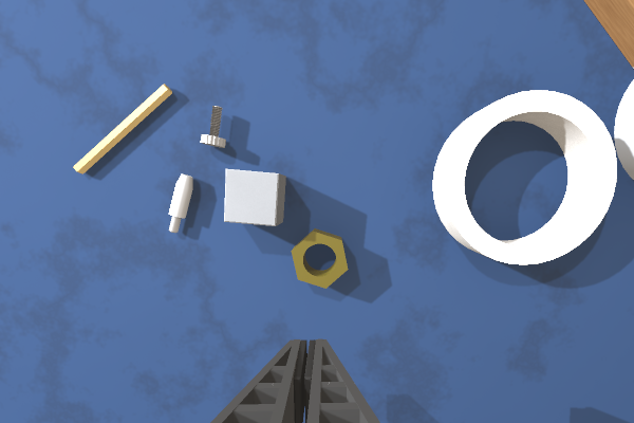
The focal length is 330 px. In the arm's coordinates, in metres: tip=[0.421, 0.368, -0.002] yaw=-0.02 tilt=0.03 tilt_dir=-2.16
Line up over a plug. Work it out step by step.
Plug: pixel (180, 201)
Where the gripper would land: (318, 290)
Gap right in the picture: about -0.084 m
Gap up in the picture: about 0.061 m
Picture right, in the arm's axes = (cos(yaw), sin(yaw)) = (cos(-0.02), sin(-0.02)) = (1.000, -0.020)
Picture up, in the arm's axes = (-sin(yaw), cos(yaw)) = (0.020, 1.000)
Move = gap right * picture right + gap up * picture up = -0.084 * (1.000, -0.020) + 0.061 * (0.020, 1.000) = (-0.083, 0.063) m
New position = tip + move = (0.421, 0.368) + (-0.083, 0.063) = (0.338, 0.431) m
Length of the move = sqrt((-0.083)^2 + 0.063^2) = 0.104 m
Already lined up (within 0.02 m)? 0.104 >= 0.02, so no
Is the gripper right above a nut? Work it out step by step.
Nut: pixel (313, 273)
Where the gripper would land: (318, 290)
Gap right in the picture: about -0.002 m
Gap up in the picture: about 0.015 m
Picture right, in the arm's axes = (cos(yaw), sin(yaw)) = (cos(-0.02), sin(-0.02)) = (1.000, -0.020)
Picture up, in the arm's axes = (-sin(yaw), cos(yaw)) = (0.020, 1.000)
Move = gap right * picture right + gap up * picture up = -0.002 * (1.000, -0.020) + 0.015 * (0.020, 1.000) = (-0.002, 0.015) m
New position = tip + move = (0.421, 0.368) + (-0.002, 0.015) = (0.419, 0.383) m
Length of the move = sqrt((-0.002)^2 + 0.015^2) = 0.015 m
Lined up (within 0.02 m)? 0.015 < 0.02, so yes
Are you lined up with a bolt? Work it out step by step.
Bolt: pixel (215, 130)
Where the gripper would land: (318, 290)
Gap right in the picture: about -0.060 m
Gap up in the picture: about 0.103 m
Picture right, in the arm's axes = (cos(yaw), sin(yaw)) = (cos(-0.02), sin(-0.02)) = (1.000, -0.020)
Picture up, in the arm's axes = (-sin(yaw), cos(yaw)) = (0.020, 1.000)
Move = gap right * picture right + gap up * picture up = -0.060 * (1.000, -0.020) + 0.103 * (0.020, 1.000) = (-0.058, 0.104) m
New position = tip + move = (0.421, 0.368) + (-0.058, 0.104) = (0.363, 0.472) m
Length of the move = sqrt((-0.058)^2 + 0.104^2) = 0.119 m
Lined up (within 0.02 m)? 0.119 >= 0.02, so no
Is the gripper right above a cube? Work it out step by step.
Cube: pixel (254, 197)
Where the gripper would land: (318, 290)
Gap right in the picture: about -0.033 m
Gap up in the picture: about 0.063 m
Picture right, in the arm's axes = (cos(yaw), sin(yaw)) = (cos(-0.02), sin(-0.02)) = (1.000, -0.020)
Picture up, in the arm's axes = (-sin(yaw), cos(yaw)) = (0.020, 1.000)
Move = gap right * picture right + gap up * picture up = -0.033 * (1.000, -0.020) + 0.063 * (0.020, 1.000) = (-0.032, 0.064) m
New position = tip + move = (0.421, 0.368) + (-0.032, 0.064) = (0.389, 0.432) m
Length of the move = sqrt((-0.032)^2 + 0.064^2) = 0.072 m
Lined up (within 0.02 m)? 0.072 >= 0.02, so no
